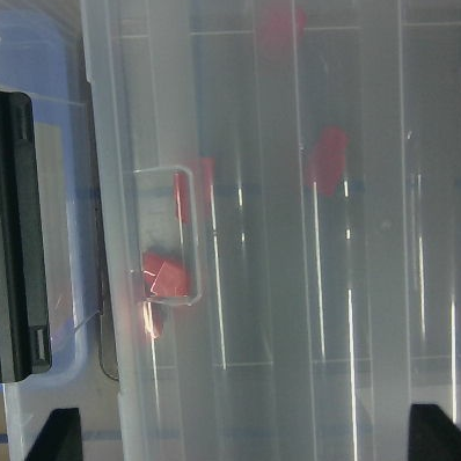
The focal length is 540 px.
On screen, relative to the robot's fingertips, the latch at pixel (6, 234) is higher.
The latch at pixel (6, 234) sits 21.0 cm from the gripper's fingertips.
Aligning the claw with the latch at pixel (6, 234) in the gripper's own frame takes 12.9 cm left and 3.3 cm up.
